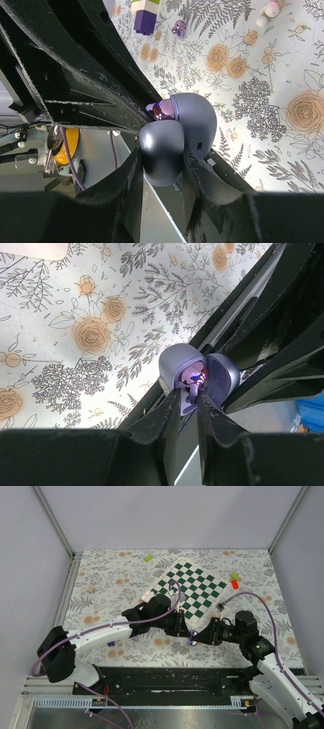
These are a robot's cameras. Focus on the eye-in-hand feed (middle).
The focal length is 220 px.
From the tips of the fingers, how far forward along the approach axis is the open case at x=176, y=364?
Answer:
6 mm
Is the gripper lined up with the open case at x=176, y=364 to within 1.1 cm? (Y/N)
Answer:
N
